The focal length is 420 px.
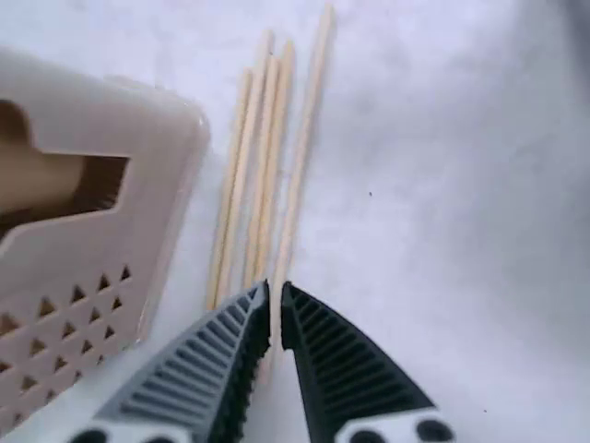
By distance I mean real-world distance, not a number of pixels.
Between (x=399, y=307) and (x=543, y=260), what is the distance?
6.6 cm

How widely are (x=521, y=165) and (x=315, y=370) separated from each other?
14.0 cm

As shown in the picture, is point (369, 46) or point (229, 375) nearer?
point (229, 375)

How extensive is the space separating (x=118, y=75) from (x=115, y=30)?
22 millimetres

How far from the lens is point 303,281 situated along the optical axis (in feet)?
0.690

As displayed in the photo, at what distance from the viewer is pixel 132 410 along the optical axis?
3.39 inches

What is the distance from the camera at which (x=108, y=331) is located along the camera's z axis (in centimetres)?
20.7

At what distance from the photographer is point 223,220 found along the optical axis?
215 millimetres

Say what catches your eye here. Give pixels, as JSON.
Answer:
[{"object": "basket", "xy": [92, 138]}]

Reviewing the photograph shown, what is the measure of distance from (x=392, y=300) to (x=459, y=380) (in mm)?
49

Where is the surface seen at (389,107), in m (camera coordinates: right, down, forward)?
(0.047, -0.050, 0.191)

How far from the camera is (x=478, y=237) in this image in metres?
0.190

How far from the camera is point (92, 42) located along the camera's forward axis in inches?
8.62

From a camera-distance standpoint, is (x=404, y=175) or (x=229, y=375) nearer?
(x=229, y=375)

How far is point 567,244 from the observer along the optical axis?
0.184m

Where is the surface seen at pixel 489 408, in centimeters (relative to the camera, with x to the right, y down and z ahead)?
(9.7, 9.1, 20.0)

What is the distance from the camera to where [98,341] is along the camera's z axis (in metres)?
0.198
